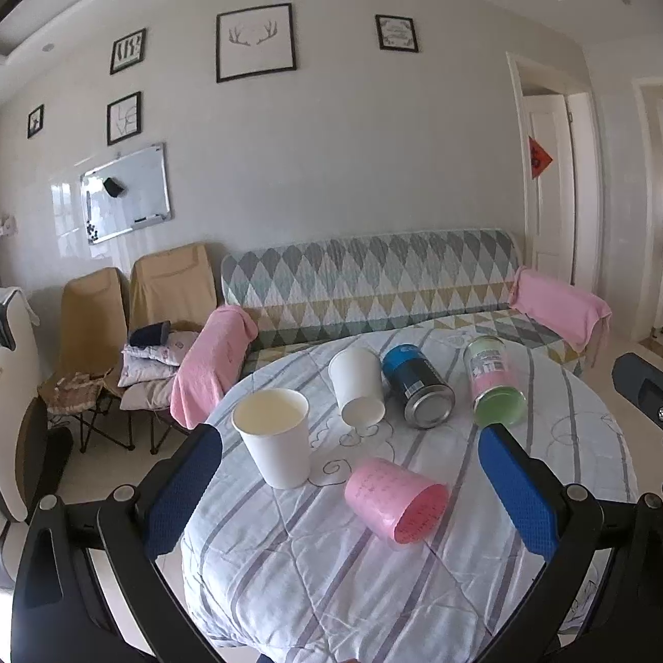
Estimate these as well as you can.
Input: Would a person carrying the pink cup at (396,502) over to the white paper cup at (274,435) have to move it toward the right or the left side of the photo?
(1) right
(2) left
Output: (2)
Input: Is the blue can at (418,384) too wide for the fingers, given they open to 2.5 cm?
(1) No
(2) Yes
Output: (2)
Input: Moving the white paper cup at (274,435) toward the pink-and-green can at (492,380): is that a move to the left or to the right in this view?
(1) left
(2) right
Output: (2)
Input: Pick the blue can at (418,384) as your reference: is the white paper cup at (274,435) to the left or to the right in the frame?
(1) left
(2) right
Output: (1)
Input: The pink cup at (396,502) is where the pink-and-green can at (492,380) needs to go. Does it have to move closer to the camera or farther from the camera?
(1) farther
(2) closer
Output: (2)
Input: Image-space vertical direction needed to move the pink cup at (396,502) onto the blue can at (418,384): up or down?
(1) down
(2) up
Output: (2)
